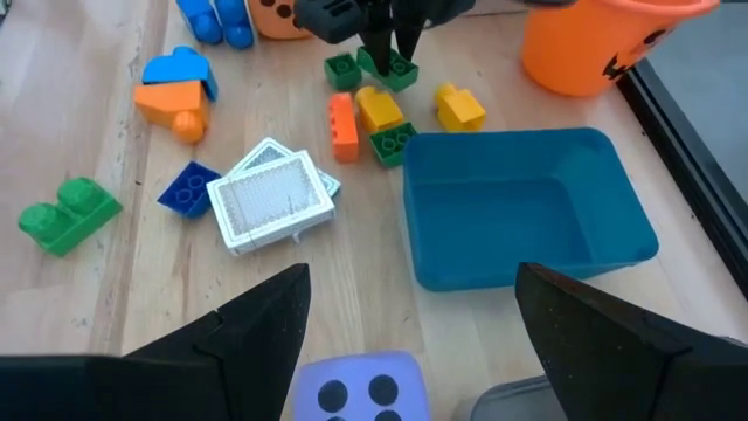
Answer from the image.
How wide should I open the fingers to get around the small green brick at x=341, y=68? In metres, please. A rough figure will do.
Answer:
0.04 m.
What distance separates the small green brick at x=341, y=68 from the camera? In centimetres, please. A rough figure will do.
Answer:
41 cm.
